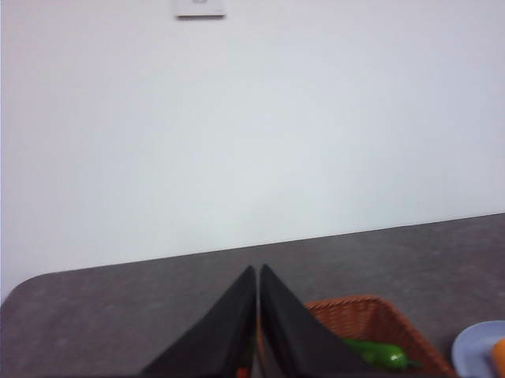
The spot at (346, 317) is 1.6 in above the work surface.
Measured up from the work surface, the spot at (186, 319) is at 0.0 in.
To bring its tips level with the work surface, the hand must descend 12.9 in.
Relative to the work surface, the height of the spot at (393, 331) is 2.0 in.
